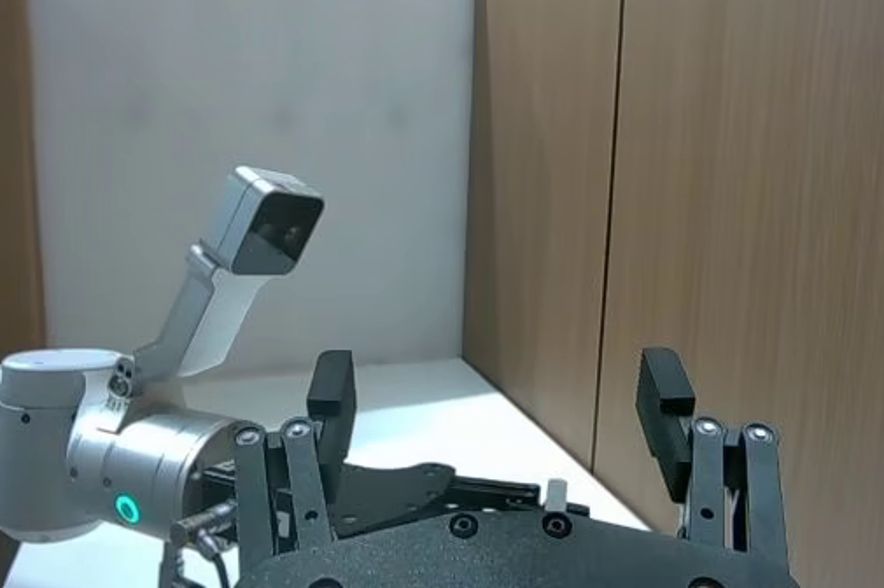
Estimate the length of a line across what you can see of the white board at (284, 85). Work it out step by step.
Real span ≈ 51.9 cm
Endpoints: (35, 85), (470, 85)
Span in pixels = 470 - 35 = 435 px
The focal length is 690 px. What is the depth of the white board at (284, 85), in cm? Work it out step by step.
Depth = focal length · real span / span in pixels = 690 · 51.9 / 435 = 82.3 cm
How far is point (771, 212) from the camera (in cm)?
45.8
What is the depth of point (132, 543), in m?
0.56
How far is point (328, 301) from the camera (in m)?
0.93
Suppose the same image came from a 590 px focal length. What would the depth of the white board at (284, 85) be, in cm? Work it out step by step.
Depth = focal length · real span / span in pixels = 590 · 51.9 / 435 = 70.4 cm
